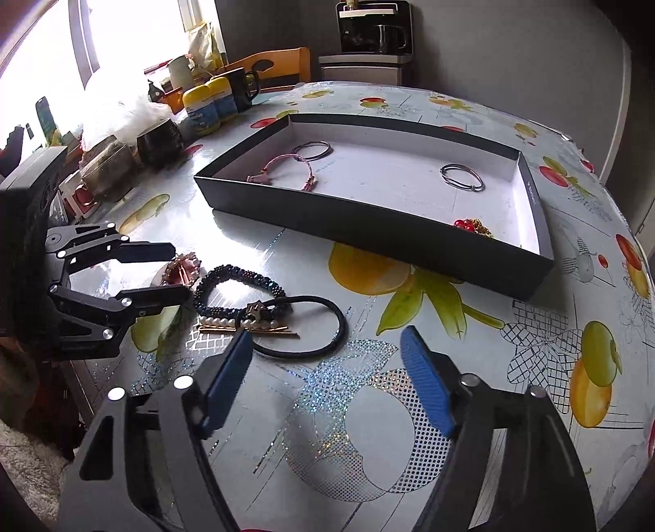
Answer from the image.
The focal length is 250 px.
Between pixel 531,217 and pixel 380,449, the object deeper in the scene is pixel 531,217.
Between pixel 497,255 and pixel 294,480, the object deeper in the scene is pixel 497,255.
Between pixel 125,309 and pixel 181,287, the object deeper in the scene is pixel 181,287.
